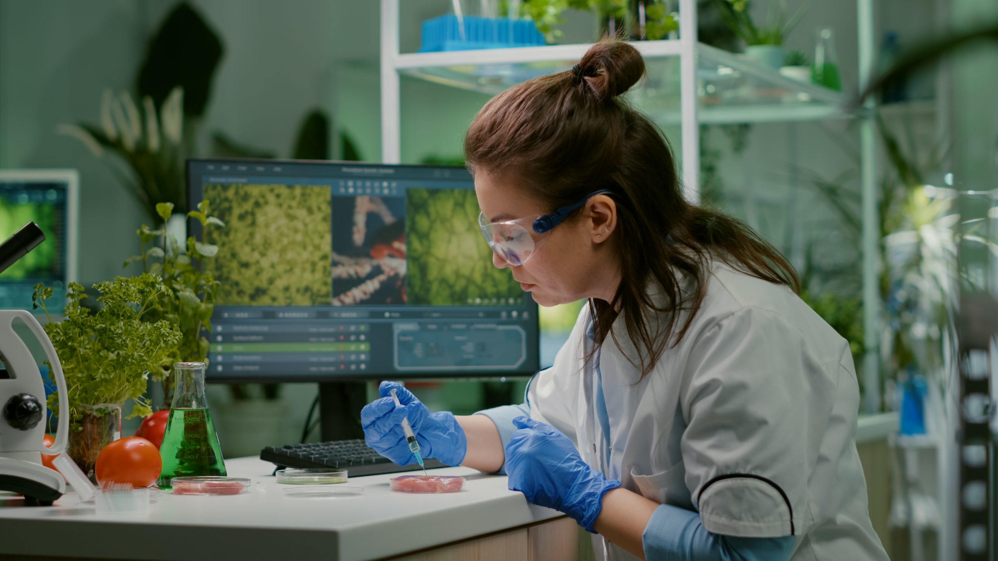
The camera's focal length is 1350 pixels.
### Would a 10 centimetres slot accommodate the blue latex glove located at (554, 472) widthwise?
Yes

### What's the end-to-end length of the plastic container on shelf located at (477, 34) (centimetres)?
The true length of the plastic container on shelf located at (477, 34), not its pixel size, is 21.9 centimetres.

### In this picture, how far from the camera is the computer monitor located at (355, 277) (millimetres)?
From the lens, the computer monitor located at (355, 277) is about 2130 millimetres away.

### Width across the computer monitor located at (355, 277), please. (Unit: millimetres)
Measured across, the computer monitor located at (355, 277) comes to 564 millimetres.

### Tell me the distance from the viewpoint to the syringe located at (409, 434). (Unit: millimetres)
The syringe located at (409, 434) appears at a camera distance of 1765 millimetres.

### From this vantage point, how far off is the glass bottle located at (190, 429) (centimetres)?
The z-distance from the camera to the glass bottle located at (190, 429) is 173.2 centimetres.

